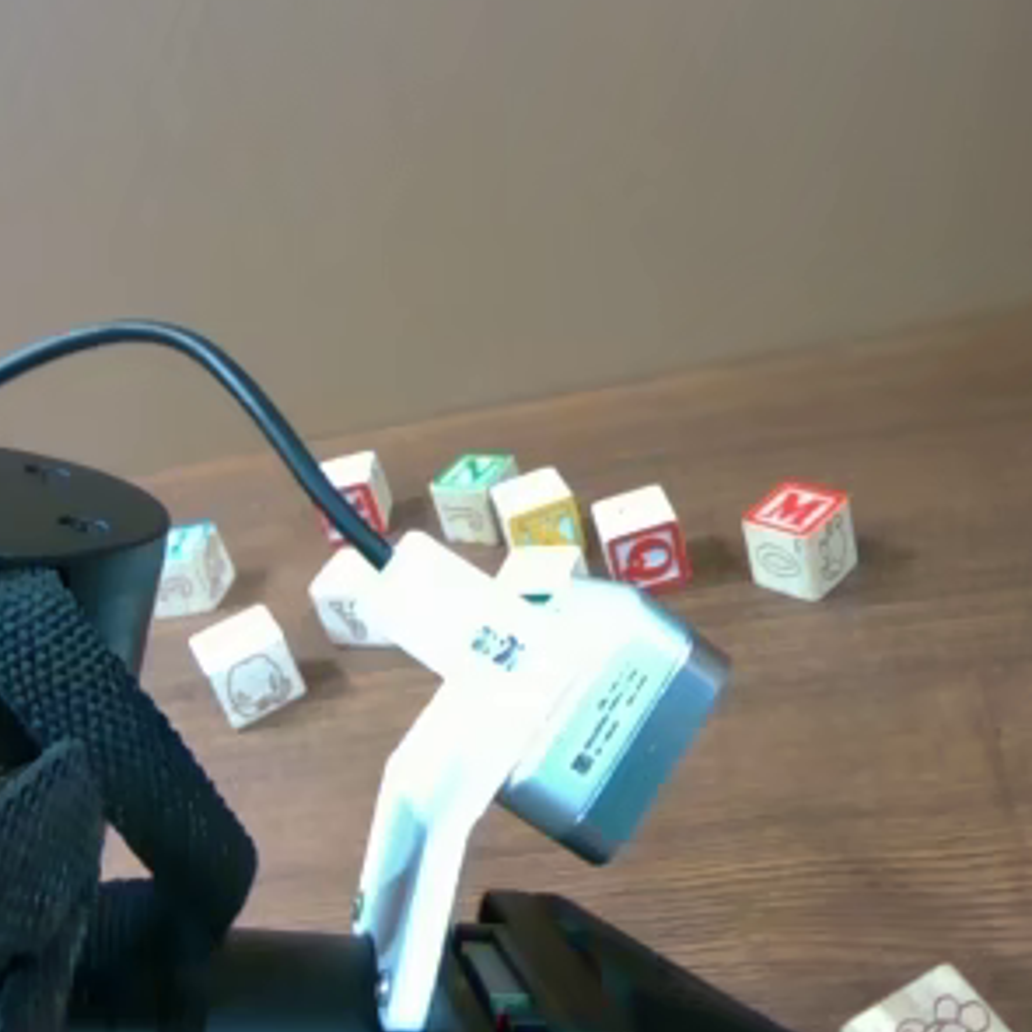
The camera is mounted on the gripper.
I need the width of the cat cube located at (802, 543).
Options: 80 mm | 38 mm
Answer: 38 mm
